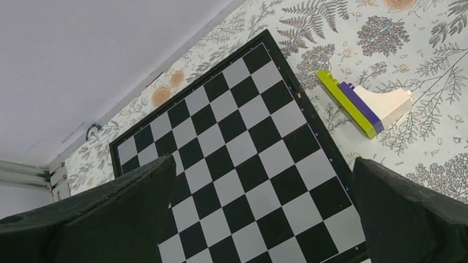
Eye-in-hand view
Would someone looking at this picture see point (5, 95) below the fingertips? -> No.
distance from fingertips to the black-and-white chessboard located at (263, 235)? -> 24.0 cm.
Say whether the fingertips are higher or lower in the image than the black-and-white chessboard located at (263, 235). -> Higher.
